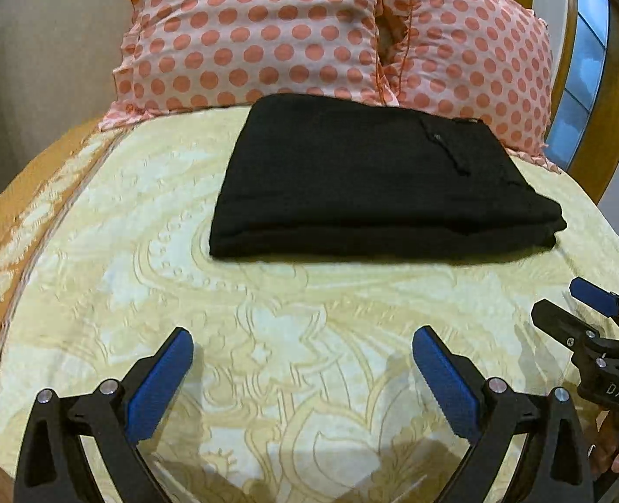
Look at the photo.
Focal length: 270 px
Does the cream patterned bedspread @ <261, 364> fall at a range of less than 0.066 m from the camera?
no
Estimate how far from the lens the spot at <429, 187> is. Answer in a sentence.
The camera is separated from the spot at <429, 187> by 0.188 m.
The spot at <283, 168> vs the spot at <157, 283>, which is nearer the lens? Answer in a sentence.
From the camera's viewpoint, the closer of the spot at <283, 168> and the spot at <157, 283> is the spot at <157, 283>.
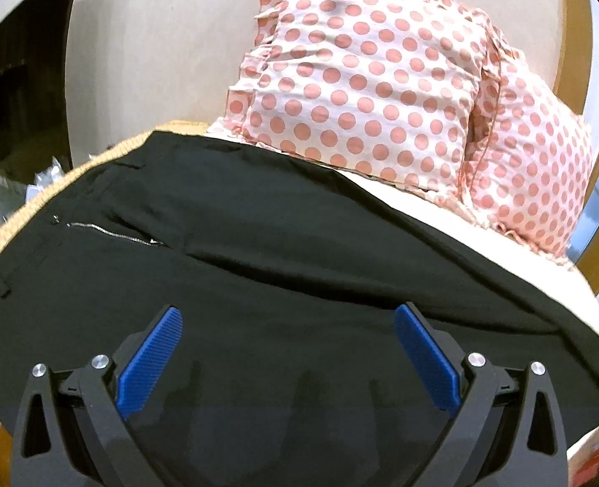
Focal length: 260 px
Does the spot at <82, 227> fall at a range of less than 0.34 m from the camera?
yes
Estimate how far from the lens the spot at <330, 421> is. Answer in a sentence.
The camera is separated from the spot at <330, 421> by 0.121 m.
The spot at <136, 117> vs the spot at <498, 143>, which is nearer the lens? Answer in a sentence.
From the camera's viewpoint, the closer of the spot at <136, 117> and the spot at <498, 143> is the spot at <498, 143>.
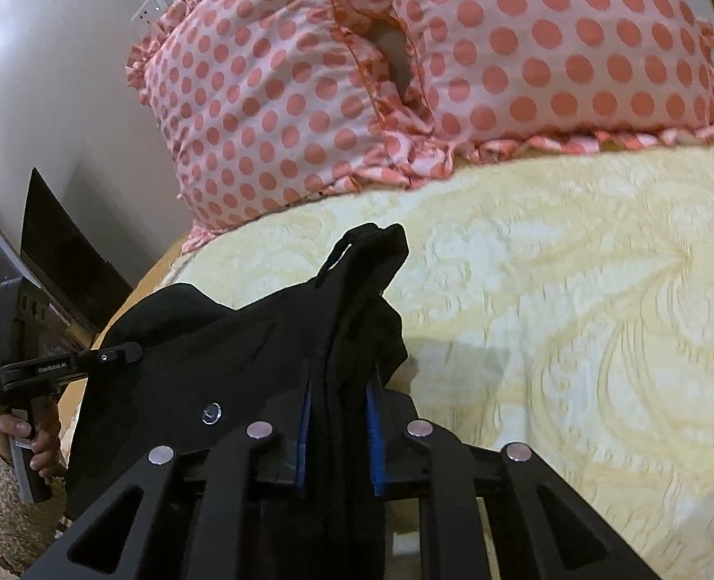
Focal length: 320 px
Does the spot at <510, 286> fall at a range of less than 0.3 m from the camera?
yes
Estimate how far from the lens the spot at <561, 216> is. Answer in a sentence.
The camera is separated from the spot at <561, 216> by 0.197 m.
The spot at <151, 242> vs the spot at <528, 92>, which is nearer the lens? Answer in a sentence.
From the camera's viewpoint, the closer of the spot at <151, 242> and the spot at <528, 92> is the spot at <528, 92>.
